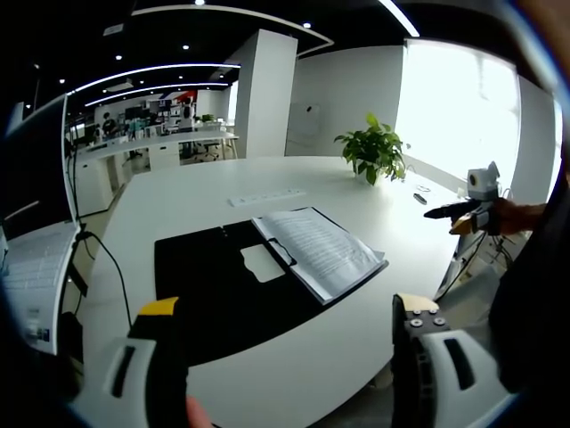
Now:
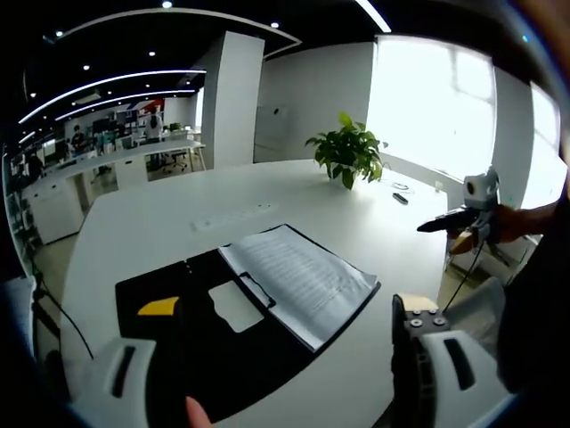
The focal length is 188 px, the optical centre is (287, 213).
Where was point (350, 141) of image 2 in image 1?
[376, 141]
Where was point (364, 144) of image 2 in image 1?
[388, 144]
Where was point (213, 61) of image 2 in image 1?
[247, 57]
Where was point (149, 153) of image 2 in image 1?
[182, 141]
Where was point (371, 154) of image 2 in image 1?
[394, 154]
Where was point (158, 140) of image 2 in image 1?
[190, 129]
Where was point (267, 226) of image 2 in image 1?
[296, 207]
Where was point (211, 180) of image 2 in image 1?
[244, 167]
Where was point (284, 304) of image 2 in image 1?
[303, 264]
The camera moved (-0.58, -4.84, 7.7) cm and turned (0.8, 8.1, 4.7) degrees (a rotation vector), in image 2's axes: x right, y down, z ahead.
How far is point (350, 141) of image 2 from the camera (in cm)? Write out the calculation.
Match in image 1: (376, 141)
Lens distortion: too large to triangulate
Depth by eye ≈ 82.1 cm
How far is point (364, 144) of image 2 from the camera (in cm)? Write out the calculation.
Match in image 1: (388, 144)
Lens distortion: too large to triangulate
Depth by eye ≈ 80.3 cm
